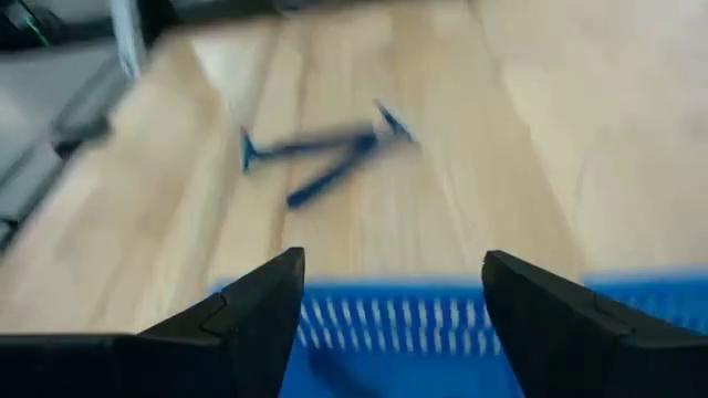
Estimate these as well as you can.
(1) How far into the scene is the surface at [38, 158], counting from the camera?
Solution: About 0.362 m
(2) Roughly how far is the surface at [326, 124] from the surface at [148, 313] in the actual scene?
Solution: About 0.203 m
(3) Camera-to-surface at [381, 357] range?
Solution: About 0.188 m
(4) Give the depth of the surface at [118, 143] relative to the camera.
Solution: About 0.355 m
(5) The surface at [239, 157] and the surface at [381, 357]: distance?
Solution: About 0.210 m
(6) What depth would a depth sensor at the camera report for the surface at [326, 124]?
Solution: About 0.326 m
